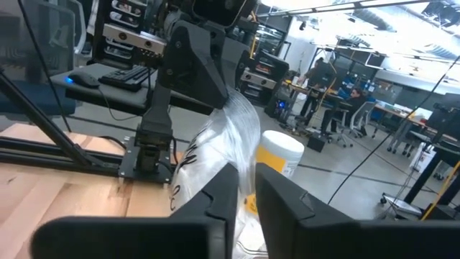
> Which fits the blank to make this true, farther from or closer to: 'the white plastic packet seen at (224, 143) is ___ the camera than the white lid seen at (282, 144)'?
Closer to
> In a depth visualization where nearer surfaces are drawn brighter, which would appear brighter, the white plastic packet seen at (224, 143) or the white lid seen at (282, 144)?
The white plastic packet
